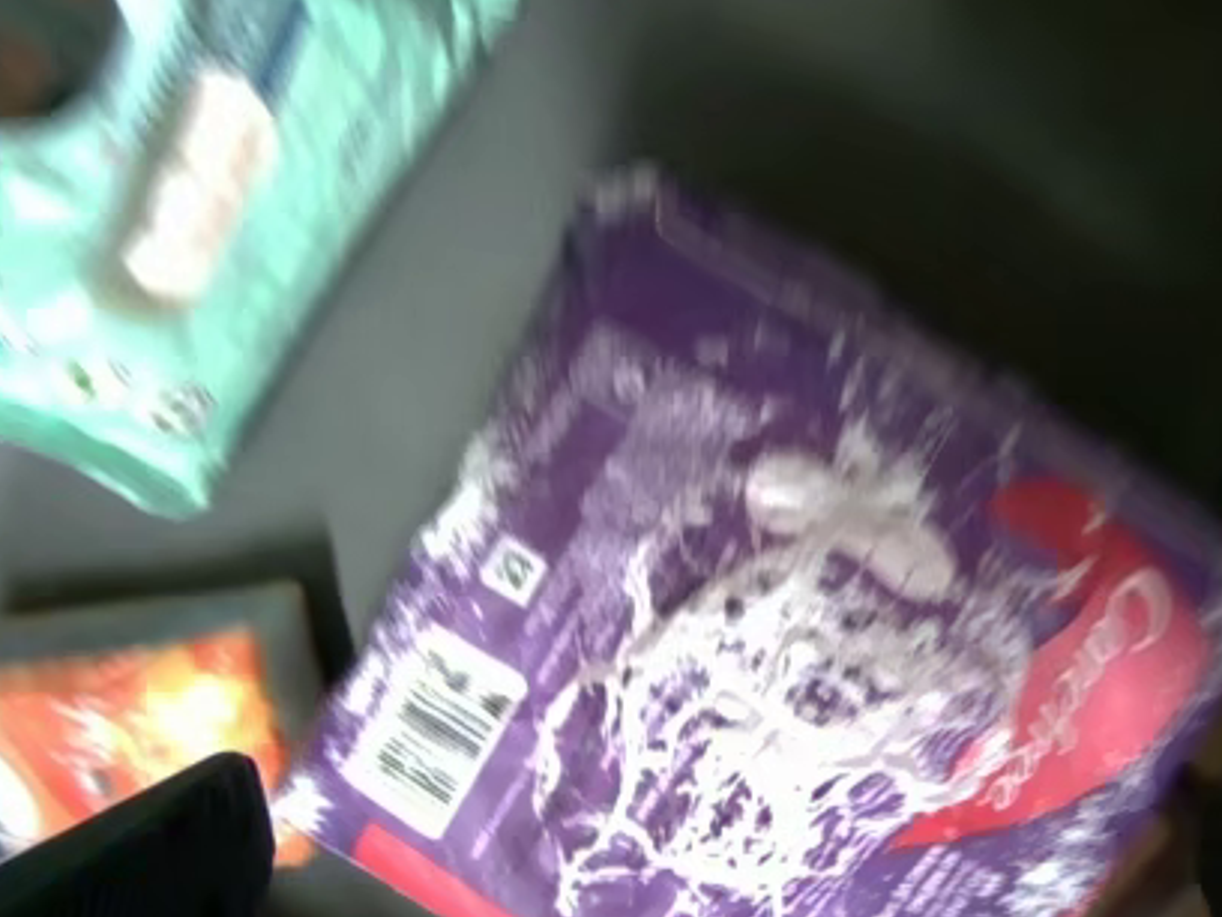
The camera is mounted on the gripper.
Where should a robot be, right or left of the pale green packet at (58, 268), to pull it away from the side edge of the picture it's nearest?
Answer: right
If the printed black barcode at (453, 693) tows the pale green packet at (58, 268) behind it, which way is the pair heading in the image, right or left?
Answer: right
